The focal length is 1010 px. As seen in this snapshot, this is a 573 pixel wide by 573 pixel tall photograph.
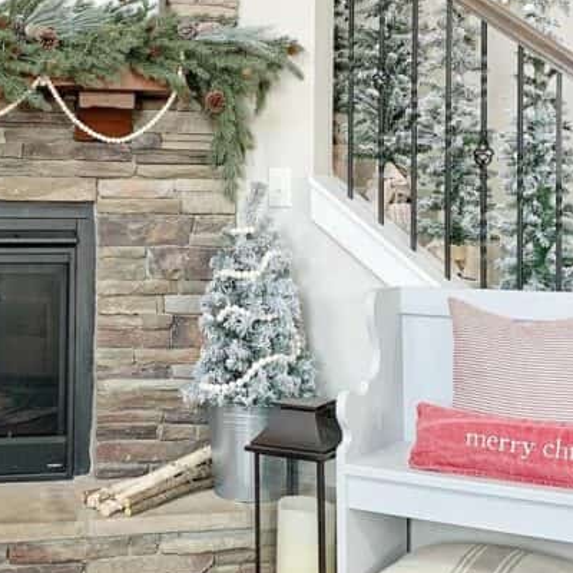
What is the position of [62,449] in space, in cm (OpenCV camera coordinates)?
(-68, 49, 305)

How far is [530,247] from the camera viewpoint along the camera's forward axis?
3272 mm

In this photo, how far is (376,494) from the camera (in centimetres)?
250

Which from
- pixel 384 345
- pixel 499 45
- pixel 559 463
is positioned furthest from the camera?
pixel 499 45

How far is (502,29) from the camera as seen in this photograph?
8.83 ft

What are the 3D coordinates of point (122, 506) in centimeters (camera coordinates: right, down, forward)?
(-44, 59, 275)

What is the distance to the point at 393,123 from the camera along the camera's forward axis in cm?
341

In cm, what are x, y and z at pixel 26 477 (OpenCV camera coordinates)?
(-78, 58, 302)

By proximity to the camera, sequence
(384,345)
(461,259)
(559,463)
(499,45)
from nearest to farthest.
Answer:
1. (559,463)
2. (384,345)
3. (461,259)
4. (499,45)

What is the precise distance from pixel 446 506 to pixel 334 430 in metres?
0.35

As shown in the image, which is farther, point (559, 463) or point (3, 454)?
point (3, 454)

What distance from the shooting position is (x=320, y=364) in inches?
120

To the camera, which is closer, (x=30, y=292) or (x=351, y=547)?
(x=351, y=547)

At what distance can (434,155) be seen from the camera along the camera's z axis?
134 inches

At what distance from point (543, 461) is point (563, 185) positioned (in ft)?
3.77

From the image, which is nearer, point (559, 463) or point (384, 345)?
point (559, 463)

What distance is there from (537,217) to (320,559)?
131cm

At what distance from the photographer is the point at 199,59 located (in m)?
2.88

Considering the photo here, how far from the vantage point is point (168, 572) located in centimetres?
271

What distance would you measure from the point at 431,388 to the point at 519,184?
2.01ft

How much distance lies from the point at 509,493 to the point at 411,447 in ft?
0.99

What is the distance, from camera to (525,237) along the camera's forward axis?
320 centimetres

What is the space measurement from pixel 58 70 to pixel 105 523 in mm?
1225
